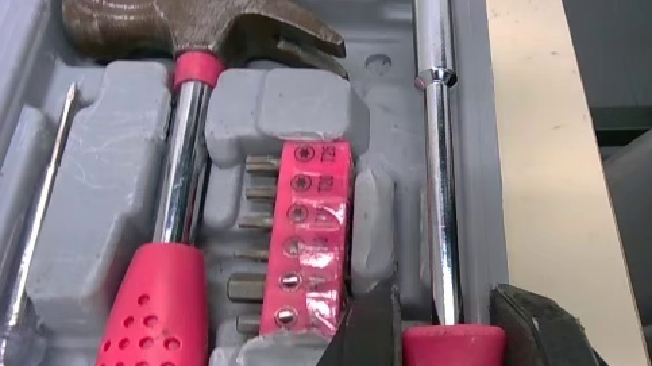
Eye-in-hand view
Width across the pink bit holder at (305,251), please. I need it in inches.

About 0.6in.

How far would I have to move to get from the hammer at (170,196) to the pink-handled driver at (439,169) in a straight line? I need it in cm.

About 6.0cm.

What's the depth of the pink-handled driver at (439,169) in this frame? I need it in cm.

About 11.1cm.

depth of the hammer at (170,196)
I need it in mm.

About 118mm.

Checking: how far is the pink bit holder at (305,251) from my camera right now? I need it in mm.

About 112mm.

